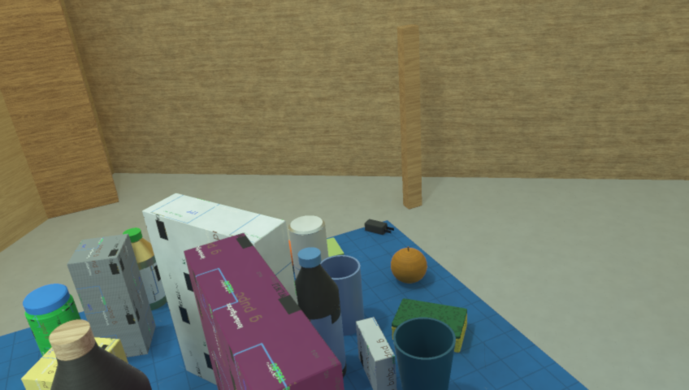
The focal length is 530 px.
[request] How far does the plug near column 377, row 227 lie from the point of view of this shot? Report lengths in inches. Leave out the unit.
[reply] 44.3
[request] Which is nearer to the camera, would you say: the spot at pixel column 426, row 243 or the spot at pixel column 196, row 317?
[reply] spot at pixel column 196, row 317
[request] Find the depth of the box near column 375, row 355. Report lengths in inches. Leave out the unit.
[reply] 27.9
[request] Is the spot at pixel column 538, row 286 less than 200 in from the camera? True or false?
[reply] True
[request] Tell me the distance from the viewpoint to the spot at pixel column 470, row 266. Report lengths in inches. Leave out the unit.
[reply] 102.4
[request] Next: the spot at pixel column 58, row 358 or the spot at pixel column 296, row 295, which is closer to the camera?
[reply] spot at pixel column 58, row 358
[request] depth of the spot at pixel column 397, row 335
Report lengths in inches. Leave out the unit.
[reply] 27.1
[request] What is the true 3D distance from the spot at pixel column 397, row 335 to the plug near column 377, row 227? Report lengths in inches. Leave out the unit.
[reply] 17.7
